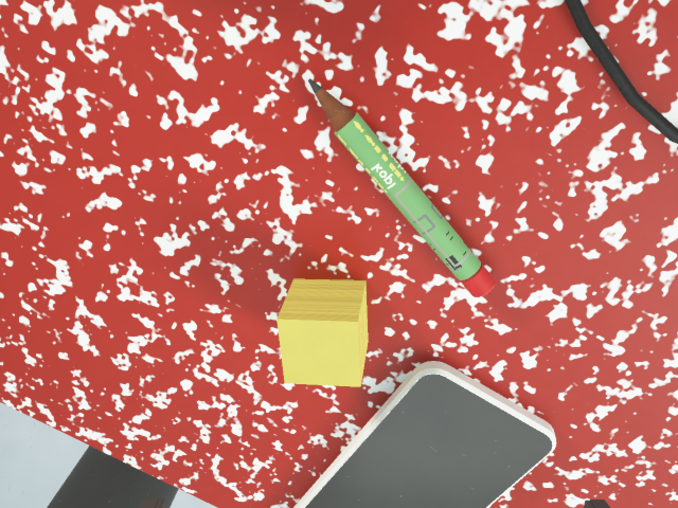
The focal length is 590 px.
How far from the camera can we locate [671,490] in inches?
10.71

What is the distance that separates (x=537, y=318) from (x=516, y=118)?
84 millimetres

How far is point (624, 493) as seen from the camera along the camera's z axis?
0.909 ft

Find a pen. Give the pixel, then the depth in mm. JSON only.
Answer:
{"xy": [405, 194], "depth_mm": 212}

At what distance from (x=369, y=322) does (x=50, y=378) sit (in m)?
0.167

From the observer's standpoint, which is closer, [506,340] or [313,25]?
[313,25]

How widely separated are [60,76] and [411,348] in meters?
0.177

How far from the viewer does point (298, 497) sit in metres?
0.310

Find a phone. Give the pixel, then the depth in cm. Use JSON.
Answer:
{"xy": [435, 448], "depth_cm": 26.9}

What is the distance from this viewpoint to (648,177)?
8.18 inches

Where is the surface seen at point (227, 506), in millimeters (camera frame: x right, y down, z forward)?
(-61, 138, 321)

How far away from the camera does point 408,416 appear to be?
26.3 centimetres

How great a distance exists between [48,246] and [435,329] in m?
0.173

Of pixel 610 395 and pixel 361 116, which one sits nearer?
pixel 361 116

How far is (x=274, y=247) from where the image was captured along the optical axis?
0.242 metres

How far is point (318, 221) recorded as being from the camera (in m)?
0.234

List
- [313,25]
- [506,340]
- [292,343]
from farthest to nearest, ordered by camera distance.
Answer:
[506,340], [292,343], [313,25]

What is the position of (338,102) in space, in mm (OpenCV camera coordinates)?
(0, -53, 204)

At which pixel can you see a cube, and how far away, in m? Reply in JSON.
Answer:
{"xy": [324, 332], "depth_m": 0.220}

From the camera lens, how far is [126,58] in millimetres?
214
